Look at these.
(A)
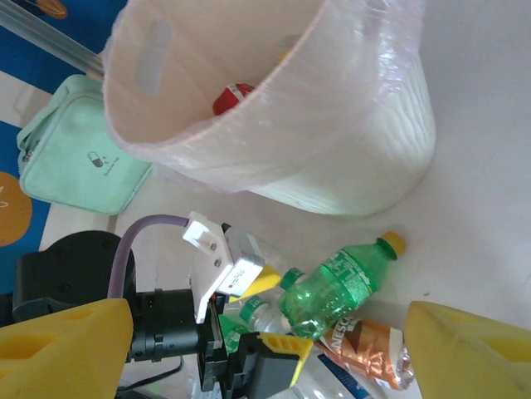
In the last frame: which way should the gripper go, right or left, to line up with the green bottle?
right
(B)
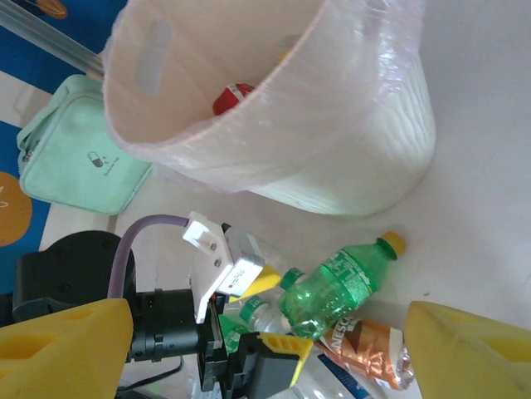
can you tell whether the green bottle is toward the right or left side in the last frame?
right
